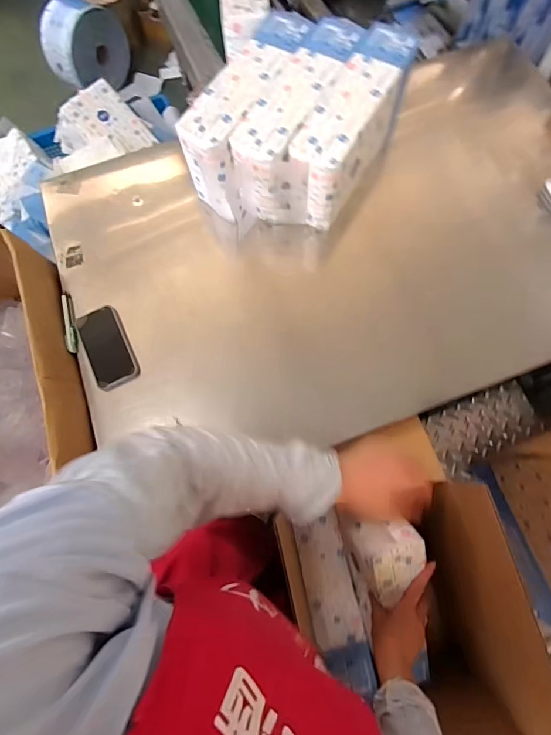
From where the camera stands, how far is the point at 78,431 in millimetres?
609

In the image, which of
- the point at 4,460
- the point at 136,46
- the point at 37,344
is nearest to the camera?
the point at 37,344

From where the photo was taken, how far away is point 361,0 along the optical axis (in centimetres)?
194.2

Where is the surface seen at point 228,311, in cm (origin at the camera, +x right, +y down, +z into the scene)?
(-9.0, -10.9, 73.6)

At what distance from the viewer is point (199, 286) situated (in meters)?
0.72

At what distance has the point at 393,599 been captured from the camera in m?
0.60

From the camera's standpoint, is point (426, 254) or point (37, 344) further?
point (426, 254)

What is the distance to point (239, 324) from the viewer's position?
29.27 inches

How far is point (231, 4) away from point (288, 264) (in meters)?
0.47

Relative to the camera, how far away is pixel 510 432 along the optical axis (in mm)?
920

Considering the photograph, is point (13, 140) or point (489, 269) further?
point (13, 140)

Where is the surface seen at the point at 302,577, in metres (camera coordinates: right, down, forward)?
(0.048, 0.379, 0.702)

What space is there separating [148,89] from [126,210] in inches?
62.56

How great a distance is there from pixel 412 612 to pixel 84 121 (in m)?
1.38

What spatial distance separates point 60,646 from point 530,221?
0.87 meters

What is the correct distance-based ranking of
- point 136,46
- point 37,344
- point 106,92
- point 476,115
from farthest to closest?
point 136,46 → point 476,115 → point 106,92 → point 37,344

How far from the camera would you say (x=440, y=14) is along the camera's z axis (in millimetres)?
1563

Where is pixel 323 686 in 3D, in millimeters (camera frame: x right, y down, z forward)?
(37, 244, 298)

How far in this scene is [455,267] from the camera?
2.467 feet

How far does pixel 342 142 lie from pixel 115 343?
0.50 metres

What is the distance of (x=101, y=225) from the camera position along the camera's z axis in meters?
0.73

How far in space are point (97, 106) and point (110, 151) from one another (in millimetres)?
129

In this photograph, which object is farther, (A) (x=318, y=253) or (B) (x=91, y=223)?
(A) (x=318, y=253)
